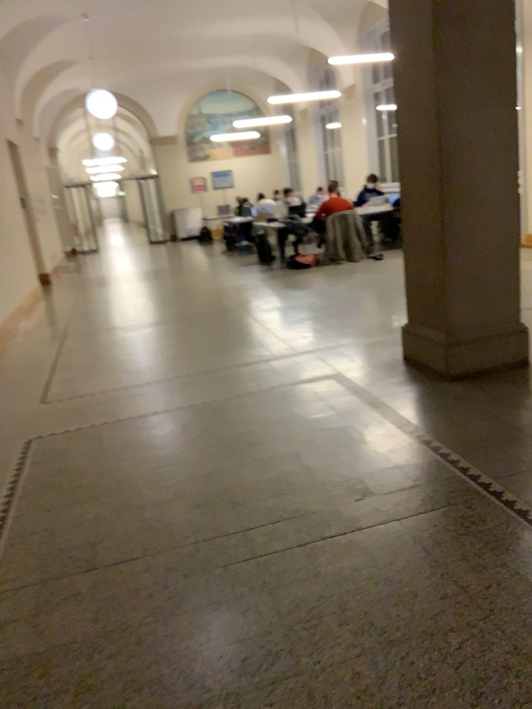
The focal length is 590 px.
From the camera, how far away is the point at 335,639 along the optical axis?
182cm

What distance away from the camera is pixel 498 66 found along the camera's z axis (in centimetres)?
348

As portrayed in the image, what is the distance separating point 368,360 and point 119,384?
1.92 metres

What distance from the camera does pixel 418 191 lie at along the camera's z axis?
3734 millimetres

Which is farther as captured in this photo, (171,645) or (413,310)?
(413,310)

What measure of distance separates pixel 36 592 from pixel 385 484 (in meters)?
1.51

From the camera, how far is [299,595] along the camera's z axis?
2.04 meters

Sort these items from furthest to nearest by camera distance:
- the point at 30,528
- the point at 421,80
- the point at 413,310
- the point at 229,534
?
the point at 413,310 → the point at 421,80 → the point at 30,528 → the point at 229,534

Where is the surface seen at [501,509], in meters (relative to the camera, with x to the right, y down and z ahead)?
(0.94, 0.64, 2.35)

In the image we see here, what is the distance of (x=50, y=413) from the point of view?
419 centimetres

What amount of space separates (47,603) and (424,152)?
3128 millimetres

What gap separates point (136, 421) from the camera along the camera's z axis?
3.85 meters

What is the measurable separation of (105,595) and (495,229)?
9.85 ft

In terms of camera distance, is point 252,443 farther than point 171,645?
Yes

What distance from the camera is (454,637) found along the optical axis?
1.76 m

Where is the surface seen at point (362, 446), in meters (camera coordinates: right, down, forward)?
(0.51, 0.52, 3.09)

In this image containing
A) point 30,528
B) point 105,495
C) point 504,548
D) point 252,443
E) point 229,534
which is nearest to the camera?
point 504,548

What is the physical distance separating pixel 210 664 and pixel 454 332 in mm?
2695

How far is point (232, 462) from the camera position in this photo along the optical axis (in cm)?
309

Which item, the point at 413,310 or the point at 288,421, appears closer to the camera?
the point at 288,421

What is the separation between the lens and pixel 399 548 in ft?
7.29

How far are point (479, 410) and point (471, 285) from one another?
0.87 metres

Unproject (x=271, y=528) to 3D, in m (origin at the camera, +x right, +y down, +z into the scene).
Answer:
(0.03, 0.75, 2.45)
